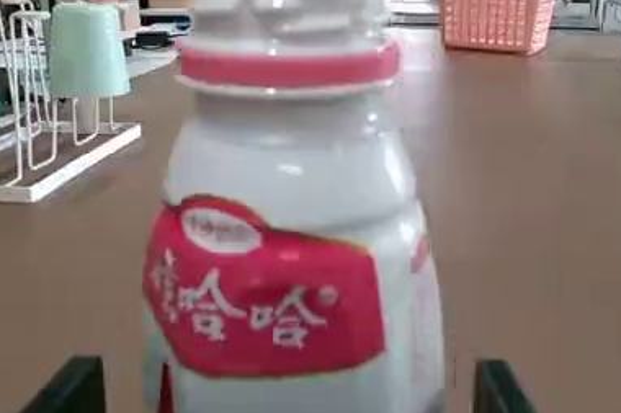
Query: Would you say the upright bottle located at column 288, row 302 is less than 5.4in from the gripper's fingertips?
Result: yes
